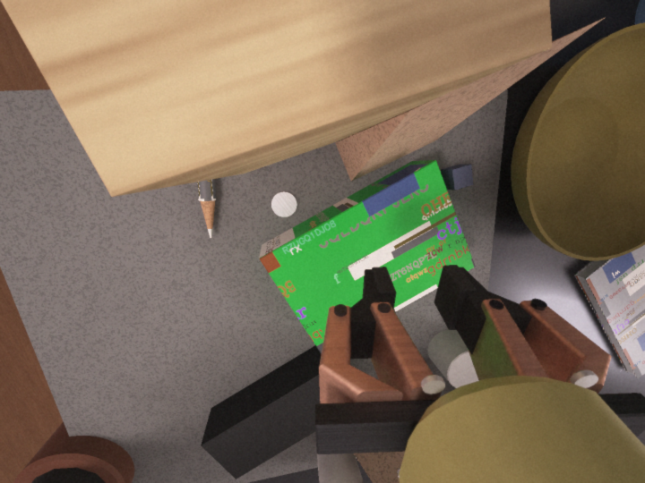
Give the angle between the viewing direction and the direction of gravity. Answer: 17 deg
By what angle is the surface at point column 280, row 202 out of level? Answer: 0 deg
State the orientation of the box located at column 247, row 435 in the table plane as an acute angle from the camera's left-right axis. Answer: 30 deg
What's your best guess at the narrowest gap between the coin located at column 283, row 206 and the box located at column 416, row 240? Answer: 0.4 in
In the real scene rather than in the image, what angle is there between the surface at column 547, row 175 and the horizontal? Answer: 0 deg
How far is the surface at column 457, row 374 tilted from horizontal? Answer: 0 deg
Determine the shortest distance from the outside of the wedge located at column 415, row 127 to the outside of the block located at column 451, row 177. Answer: 1.0 in
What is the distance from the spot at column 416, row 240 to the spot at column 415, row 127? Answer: 4.0 in
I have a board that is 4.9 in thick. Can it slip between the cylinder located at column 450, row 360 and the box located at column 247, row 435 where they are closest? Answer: no
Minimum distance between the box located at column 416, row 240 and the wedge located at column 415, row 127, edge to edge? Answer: 0.3 in
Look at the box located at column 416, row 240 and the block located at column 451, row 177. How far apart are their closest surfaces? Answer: 0.7 in
